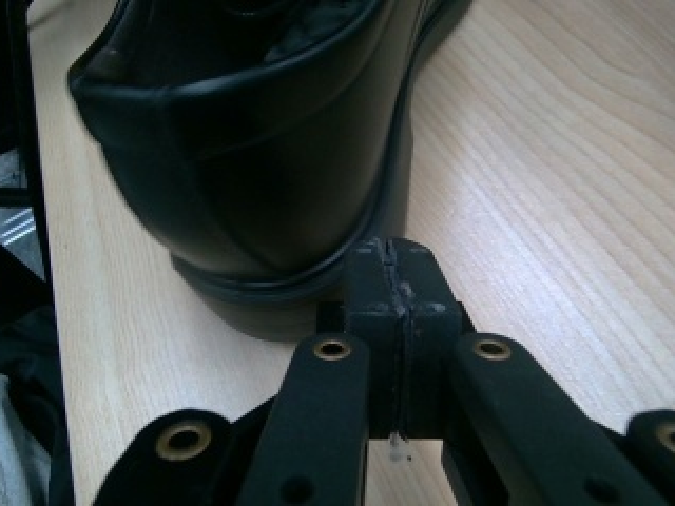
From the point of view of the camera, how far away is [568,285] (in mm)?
147

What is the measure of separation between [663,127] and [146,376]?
0.21 meters

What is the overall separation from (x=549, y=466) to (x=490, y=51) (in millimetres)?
192

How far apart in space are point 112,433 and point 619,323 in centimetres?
17.7

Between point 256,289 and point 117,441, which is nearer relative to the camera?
point 256,289

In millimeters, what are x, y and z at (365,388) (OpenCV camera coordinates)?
(4, 19, 63)

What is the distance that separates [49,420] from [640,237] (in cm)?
23.7

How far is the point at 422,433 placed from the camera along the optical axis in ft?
0.27

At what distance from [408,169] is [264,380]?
0.09 metres

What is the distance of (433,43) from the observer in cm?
21.0

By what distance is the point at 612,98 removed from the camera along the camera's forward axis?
0.564ft

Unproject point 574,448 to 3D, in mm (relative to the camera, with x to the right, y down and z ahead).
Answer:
(27, 22, 52)

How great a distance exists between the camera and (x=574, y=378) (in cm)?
13.5

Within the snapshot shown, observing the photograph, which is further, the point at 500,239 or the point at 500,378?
the point at 500,239

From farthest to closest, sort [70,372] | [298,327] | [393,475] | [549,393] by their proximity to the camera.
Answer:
[70,372] > [298,327] > [393,475] > [549,393]

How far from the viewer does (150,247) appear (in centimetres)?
20.3

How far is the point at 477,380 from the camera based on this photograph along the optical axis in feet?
0.21

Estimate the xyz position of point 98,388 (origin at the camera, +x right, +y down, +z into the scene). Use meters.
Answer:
(-0.093, 0.053, 0.179)

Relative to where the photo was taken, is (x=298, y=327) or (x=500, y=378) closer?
(x=500, y=378)

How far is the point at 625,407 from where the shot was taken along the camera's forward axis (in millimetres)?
128

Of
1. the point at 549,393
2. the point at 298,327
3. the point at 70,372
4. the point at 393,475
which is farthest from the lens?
the point at 70,372

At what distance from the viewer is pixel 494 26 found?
0.20 metres

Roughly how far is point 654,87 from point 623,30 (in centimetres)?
3.3
